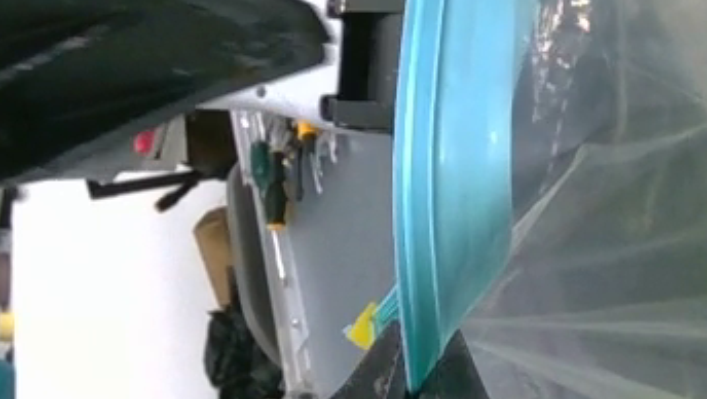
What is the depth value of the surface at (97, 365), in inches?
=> 108.5 inches
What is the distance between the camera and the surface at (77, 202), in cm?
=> 298.9 centimetres
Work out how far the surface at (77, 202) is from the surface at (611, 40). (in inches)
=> 107.6 inches
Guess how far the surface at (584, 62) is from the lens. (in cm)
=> 45.2 centimetres
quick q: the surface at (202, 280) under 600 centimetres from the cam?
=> yes
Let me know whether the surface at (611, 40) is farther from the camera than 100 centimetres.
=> no
